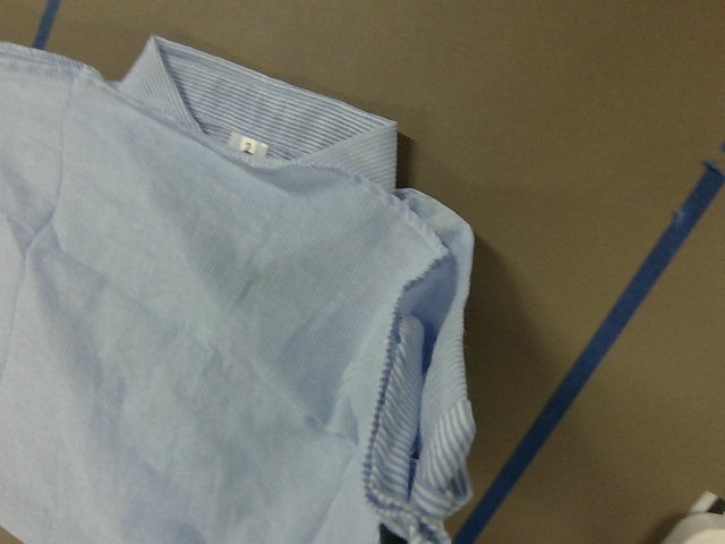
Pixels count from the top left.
- real distance pixel (597, 214) to pixel (201, 77): 229 mm
- real distance pixel (197, 263) to pixel (249, 36): 135 mm
- pixel (201, 77) camera depth: 301 mm
- estimated depth of pixel (152, 170): 313 mm
- far object pixel (197, 263) vs pixel (607, 74): Pixel (197, 263)
- pixel (597, 214) observed depth: 260 mm
- distance from camera to pixel (668, 159): 249 mm
